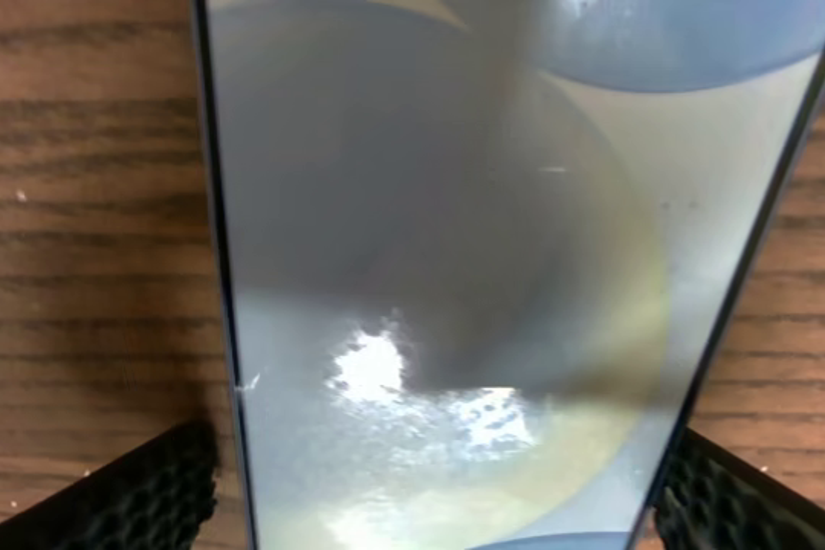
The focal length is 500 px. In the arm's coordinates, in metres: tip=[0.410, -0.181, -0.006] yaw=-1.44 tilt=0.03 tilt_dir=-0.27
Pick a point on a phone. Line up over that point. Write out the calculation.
Phone: at (501, 162)
Where the gripper would land: (412, 451)
Gap right in the picture ≈ 0.012 m
Gap up in the picture ≈ 0.057 m
Picture right, in the arm's axes = (cos(yaw), sin(yaw)) = (cos(-1.44), sin(-1.44)) = (0.130, -0.991)
Picture up, in the arm's axes = (-sin(yaw), cos(yaw)) = (0.991, 0.130)
Move = gap right × picture right + gap up × picture up = 0.012 × (0.130, -0.991) + 0.057 × (0.991, 0.130) = (0.058, -0.004) m
Target = tip + move = (0.410, -0.181) + (0.058, -0.004) = (0.468, -0.185) m
Distance to move = √(0.058² + (-0.004)²) = 0.058 m
Lined up before moving (within 0.02 m)? 0.058 ≥ 0.02, so no
